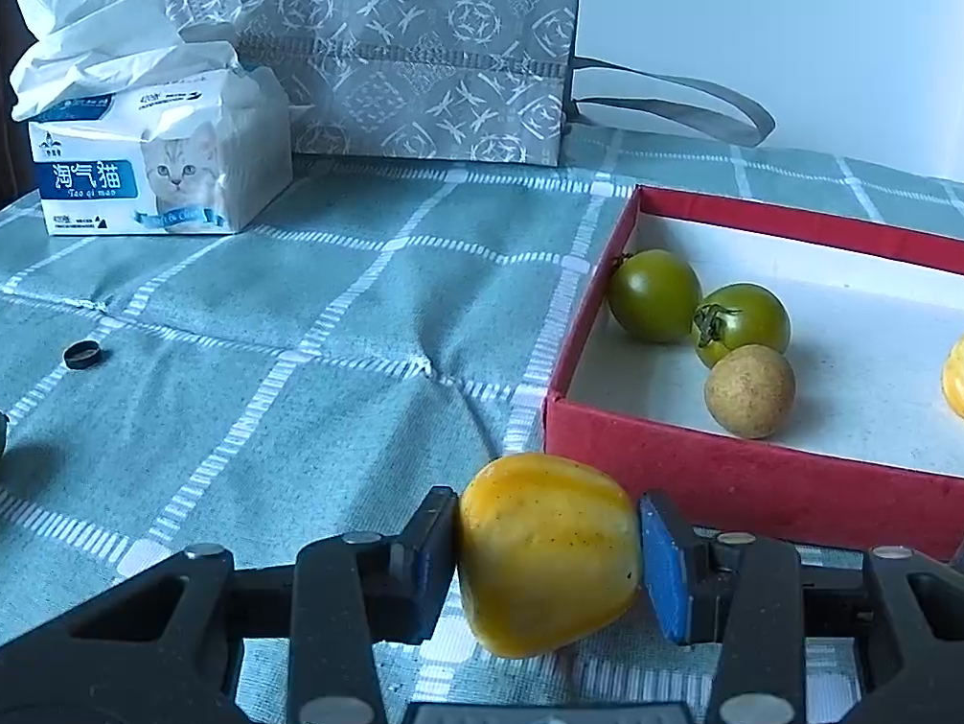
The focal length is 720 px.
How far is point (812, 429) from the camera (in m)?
0.230
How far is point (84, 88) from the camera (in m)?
0.306
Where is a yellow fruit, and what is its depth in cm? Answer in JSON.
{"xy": [547, 530], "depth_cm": 13.0}
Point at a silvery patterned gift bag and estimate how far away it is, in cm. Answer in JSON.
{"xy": [409, 58], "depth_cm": 42.5}
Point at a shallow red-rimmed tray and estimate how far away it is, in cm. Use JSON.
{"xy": [824, 478], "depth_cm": 16.9}
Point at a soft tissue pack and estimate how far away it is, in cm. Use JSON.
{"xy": [153, 132], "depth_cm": 30.7}
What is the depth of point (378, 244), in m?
0.345
